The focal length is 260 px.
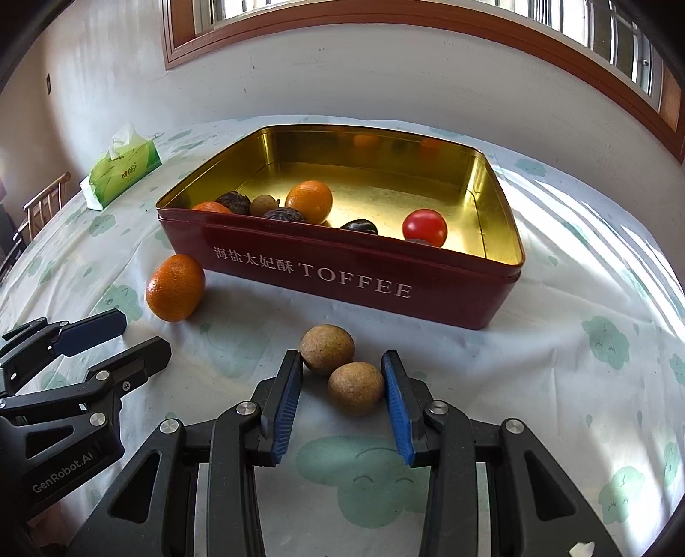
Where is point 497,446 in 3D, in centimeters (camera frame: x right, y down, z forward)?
(4.8, 4.8, 6.1)

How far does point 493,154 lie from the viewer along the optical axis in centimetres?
32.5

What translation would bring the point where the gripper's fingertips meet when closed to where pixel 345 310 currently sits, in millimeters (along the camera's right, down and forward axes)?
(1, -25, 20)

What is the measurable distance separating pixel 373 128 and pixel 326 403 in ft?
0.81

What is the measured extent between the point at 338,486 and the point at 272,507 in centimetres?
3.1

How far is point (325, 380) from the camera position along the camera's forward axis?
0.12 meters

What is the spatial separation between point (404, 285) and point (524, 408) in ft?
0.32

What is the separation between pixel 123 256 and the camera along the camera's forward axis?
18.9 centimetres

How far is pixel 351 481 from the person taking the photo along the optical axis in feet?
0.30

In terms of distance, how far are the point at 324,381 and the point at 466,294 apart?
8.3 cm

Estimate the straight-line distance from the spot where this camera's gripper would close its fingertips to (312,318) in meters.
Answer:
0.03

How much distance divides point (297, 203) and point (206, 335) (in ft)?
0.35

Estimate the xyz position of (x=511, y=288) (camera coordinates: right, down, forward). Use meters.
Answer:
(0.086, -0.001, 0.113)

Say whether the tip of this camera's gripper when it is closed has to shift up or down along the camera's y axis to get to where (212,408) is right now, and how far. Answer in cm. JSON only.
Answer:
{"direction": "down", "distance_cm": 2.3}

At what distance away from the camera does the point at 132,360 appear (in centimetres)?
9.6

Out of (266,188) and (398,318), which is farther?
(266,188)

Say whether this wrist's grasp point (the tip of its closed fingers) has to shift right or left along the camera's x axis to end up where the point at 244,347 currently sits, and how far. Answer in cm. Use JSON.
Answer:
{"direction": "left", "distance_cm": 5.4}

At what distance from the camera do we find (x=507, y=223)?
134 mm

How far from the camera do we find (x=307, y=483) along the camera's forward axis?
3.60 inches

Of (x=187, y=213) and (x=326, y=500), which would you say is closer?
(x=326, y=500)

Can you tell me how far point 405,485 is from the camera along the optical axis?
3.53 inches

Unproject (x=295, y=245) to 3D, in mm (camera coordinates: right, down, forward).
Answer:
(-23, -23, 130)

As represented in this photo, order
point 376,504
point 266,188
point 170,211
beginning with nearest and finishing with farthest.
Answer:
1. point 376,504
2. point 170,211
3. point 266,188

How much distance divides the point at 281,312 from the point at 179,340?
0.222 feet

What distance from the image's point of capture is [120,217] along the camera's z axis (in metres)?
0.24

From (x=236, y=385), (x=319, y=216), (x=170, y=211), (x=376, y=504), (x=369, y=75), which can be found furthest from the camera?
(x=369, y=75)

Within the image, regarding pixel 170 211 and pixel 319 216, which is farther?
pixel 319 216
